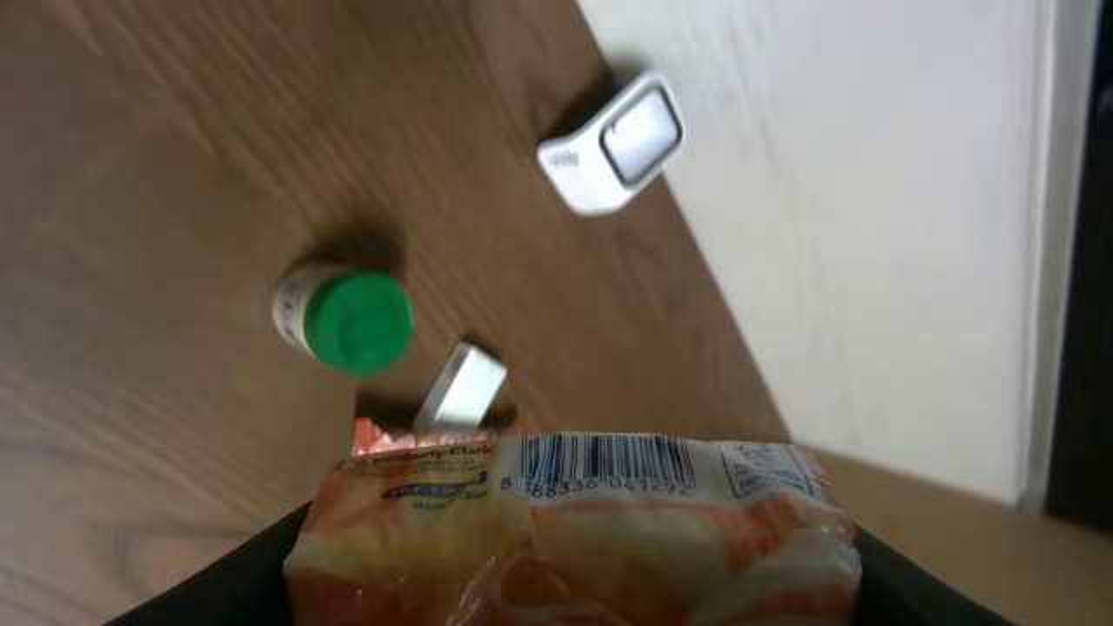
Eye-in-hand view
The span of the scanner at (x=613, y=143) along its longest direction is 13.9 cm.
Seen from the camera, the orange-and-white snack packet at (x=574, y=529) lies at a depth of 6.9 cm.
